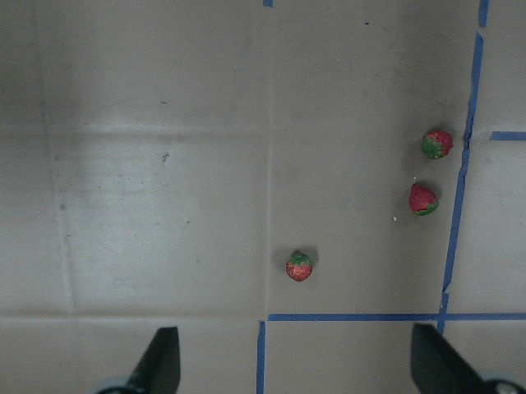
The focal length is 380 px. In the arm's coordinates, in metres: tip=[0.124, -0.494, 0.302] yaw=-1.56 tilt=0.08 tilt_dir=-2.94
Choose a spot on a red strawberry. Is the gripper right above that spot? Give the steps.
Red strawberry: at (422, 199)
Spot straight below the gripper: (271, 201)
Offset right in the picture ≈ 0.174 m
Offset up in the picture ≈ 0.005 m
Picture right, in the arm's axes = (cos(yaw), sin(yaw)) = (cos(-1.56), sin(-1.56)) = (0.011, -1.000)
Picture up, in the arm's axes = (-sin(yaw), cos(yaw)) = (1.000, 0.011)
Move = offset right × picture right + offset up × picture up = 0.174 × (0.011, -1.000) + 0.005 × (1.000, 0.011) = (0.007, -0.174) m
Target = tip + move = (0.124, -0.494) + (0.007, -0.174) = (0.131, -0.668) m
Length of the move = √(0.007² + (-0.174)²) = 0.174 m
Lined up (within 0.02 m)? 0.174 ≥ 0.02, so no
